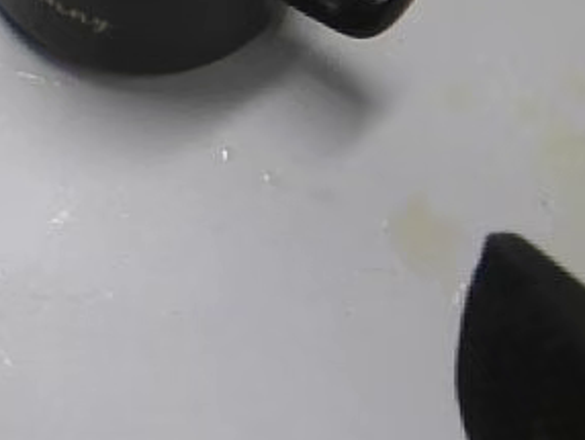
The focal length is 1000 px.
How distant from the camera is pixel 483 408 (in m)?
0.12

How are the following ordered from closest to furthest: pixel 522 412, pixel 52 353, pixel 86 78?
pixel 522 412 → pixel 52 353 → pixel 86 78

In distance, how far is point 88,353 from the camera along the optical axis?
0.774 ft

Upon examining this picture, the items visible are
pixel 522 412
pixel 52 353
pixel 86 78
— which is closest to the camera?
pixel 522 412

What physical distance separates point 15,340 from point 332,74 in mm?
109

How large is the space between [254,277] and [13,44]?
0.288 feet

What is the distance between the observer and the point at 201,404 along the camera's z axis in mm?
239

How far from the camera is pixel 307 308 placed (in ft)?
0.82

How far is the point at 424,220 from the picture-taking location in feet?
0.87

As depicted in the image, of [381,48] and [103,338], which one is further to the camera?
[381,48]

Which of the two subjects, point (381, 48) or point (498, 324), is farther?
point (381, 48)

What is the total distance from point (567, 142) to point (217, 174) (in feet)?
0.33

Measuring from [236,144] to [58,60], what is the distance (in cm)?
5.2

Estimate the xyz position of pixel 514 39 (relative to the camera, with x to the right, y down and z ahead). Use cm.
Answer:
(6.4, -5.2, 29.1)

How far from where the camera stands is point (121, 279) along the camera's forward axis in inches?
9.55

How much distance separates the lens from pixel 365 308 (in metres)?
0.26

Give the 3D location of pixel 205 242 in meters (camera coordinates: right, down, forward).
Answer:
(-0.022, 0.006, 0.250)

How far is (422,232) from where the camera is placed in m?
0.27

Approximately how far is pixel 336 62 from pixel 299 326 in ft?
0.24

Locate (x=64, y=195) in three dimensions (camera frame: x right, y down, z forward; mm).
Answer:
(-56, -6, 246)

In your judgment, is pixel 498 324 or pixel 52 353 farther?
pixel 52 353

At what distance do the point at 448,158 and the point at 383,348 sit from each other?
0.183 ft

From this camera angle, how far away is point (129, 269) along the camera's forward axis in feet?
0.80
